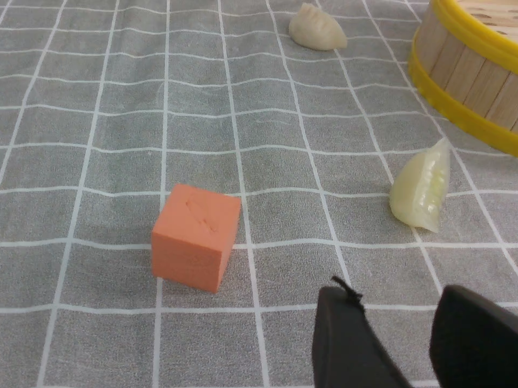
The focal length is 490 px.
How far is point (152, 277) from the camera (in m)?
0.24
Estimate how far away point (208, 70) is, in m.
0.38
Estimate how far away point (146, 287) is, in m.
0.24
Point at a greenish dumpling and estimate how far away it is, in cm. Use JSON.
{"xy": [422, 195], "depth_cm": 27.5}
